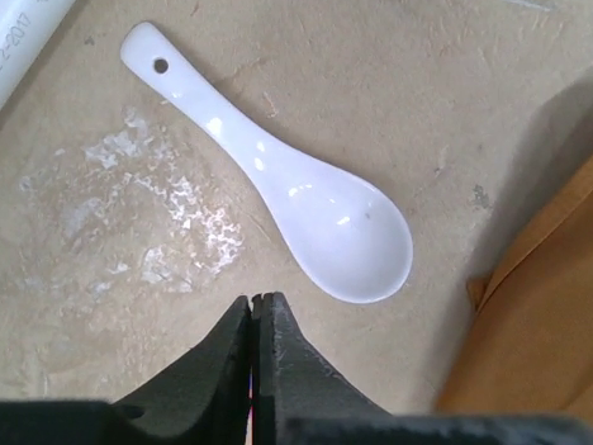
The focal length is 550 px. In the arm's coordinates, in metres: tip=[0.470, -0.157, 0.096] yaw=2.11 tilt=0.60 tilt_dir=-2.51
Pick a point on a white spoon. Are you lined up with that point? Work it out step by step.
White spoon: pixel (342, 225)
Where the gripper would land if it went straight down: (279, 235)
Gap right in the picture ≈ 0.023 m
Gap up in the picture ≈ 0.006 m
Picture right, in the arm's axes = (cos(yaw), sin(yaw)) = (cos(2.11), sin(2.11)) = (-0.513, 0.858)
Picture up, in the arm's axes = (-sin(yaw), cos(yaw)) = (-0.858, -0.513)
Move = gap right × picture right + gap up × picture up = 0.023 × (-0.513, 0.858) + 0.006 × (-0.858, -0.513) = (-0.017, 0.017) m
Target = tip + move = (0.470, -0.157) + (-0.017, 0.017) = (0.453, -0.140) m
Length of the move = √((-0.017)² + 0.017²) = 0.024 m
Lined up (within 0.02 m)? 0.024 ≥ 0.02, so no
